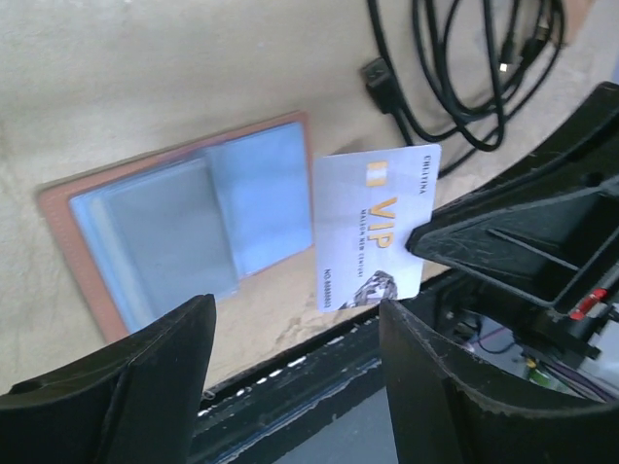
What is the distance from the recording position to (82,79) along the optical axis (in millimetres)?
190

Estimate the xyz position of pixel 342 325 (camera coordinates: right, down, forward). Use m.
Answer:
(0.031, 0.089, 0.399)

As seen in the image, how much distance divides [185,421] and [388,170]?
0.117m

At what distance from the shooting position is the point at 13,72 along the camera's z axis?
174mm

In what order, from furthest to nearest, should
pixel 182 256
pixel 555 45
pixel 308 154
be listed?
1. pixel 555 45
2. pixel 308 154
3. pixel 182 256

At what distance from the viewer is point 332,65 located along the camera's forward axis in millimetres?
274

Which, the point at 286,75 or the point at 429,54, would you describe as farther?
the point at 429,54

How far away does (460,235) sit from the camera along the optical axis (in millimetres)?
190

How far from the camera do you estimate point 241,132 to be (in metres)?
0.250

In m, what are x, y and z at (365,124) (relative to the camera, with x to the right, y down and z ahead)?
(0.042, -0.080, 0.314)

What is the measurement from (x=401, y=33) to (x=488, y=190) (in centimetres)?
16.4

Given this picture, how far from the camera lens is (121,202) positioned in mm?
217

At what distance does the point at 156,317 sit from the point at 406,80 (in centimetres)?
24.7

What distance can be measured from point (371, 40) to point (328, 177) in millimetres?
164

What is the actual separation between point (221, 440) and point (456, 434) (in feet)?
1.066

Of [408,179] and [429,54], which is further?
[429,54]

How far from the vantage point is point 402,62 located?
0.312 m

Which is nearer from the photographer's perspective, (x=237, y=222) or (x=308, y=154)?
(x=237, y=222)

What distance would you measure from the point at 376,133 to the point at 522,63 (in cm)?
19.5

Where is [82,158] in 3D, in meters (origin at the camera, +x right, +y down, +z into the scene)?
(-0.109, -0.036, 0.202)

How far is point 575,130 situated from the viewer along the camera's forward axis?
0.634 ft

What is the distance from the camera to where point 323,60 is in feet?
0.879

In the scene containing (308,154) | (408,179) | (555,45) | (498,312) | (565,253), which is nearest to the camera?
(408,179)
